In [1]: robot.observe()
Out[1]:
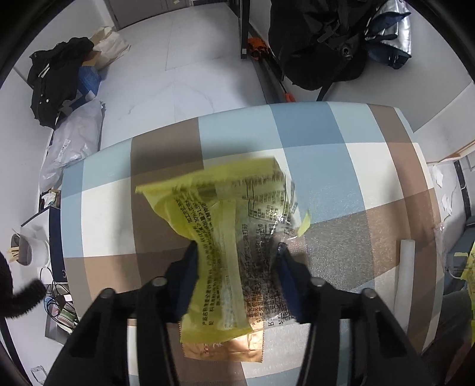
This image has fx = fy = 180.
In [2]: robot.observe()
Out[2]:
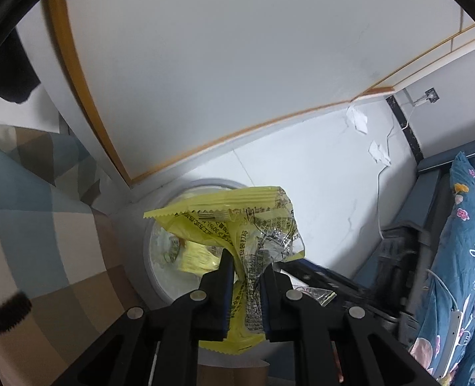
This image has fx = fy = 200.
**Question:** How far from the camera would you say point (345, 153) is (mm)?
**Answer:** 714

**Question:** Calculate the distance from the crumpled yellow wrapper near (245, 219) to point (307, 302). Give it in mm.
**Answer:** 51

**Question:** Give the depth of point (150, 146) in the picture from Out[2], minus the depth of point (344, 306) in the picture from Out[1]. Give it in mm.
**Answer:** 207

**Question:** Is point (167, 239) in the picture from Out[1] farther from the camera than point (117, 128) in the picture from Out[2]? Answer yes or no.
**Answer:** No

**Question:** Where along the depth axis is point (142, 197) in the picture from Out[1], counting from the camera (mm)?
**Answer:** 127

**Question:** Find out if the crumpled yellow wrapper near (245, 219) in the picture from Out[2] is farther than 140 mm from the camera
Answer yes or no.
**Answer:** No

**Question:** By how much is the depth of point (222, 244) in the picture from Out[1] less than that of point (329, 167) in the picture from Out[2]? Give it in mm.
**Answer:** 567

